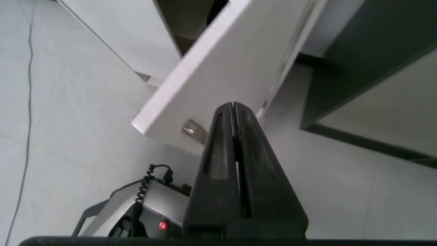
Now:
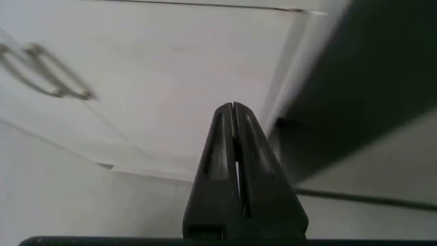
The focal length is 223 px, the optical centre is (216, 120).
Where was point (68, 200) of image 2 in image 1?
[110, 102]
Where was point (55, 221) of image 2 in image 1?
[99, 118]
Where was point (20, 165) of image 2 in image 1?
[71, 65]
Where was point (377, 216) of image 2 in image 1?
[390, 169]
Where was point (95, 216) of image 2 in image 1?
[131, 120]
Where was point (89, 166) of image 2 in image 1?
[129, 75]
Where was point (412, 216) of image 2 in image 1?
[425, 176]
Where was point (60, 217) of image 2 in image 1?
[102, 115]
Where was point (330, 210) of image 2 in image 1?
[345, 154]
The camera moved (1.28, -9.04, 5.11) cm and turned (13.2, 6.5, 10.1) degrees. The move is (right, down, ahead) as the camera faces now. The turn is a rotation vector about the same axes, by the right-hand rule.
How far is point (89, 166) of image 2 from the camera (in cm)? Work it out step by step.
Same point in image 1: (129, 75)
Lens distortion: small
Without the rotation = (129, 75) rotated by (-13.2, -6.5, -10.1) degrees = (97, 145)
Disparity in y = 145 - 166 = -21 px
Pixels from centre = 145 - 120 = 25 px
Depth = (focal length * move down - pixels from centre * move ahead) / disparity = (223 * (-9.04) - 25 * 5.11) / (-21) = (-2015.92 - 127.75) / (-21) = -2143.67 / (-21) = 102.1 cm
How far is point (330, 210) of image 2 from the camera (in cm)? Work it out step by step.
Same point in image 1: (345, 154)
Lens distortion: small
Without the rotation = (345, 154) rotated by (-13.2, -6.5, -10.1) degrees = (327, 184)
Disparity in y = 184 - 210 = -26 px
Pixels from centre = 184 - 120 = 64 px
Depth = (focal length * move down - pixels from centre * move ahead) / disparity = (223 * (-9.04) - 64 * 5.11) / (-26) = (-2015.92 - 327.04) / (-26) = -2342.96 / (-26) = 90.1 cm
